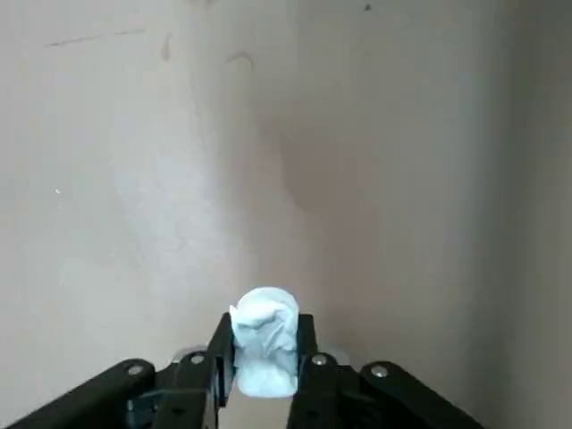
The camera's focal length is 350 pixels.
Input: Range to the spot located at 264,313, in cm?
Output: Around 14.1 cm.
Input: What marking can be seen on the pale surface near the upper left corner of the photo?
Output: A thin, dark, broken line
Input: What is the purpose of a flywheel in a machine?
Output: A flywheel stores rotational energy and helps to keep a machine's speed steady.
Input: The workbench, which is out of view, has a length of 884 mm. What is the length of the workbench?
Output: The workbench is 884 mm long.
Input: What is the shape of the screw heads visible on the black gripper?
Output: Round
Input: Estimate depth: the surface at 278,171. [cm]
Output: Around 23.3 cm.
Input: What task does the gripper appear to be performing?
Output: Holding a pale, crumpled item
